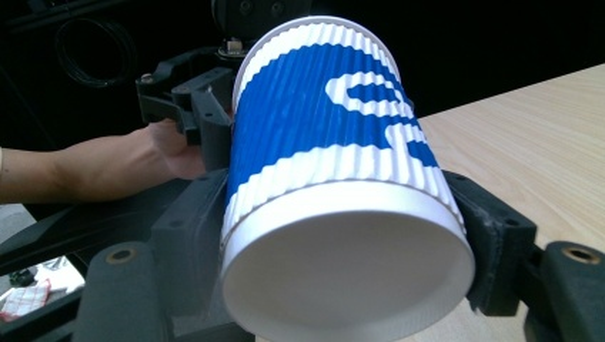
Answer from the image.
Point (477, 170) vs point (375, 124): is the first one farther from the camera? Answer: yes
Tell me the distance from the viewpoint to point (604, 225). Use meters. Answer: 0.23
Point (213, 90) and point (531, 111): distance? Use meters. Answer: 0.44
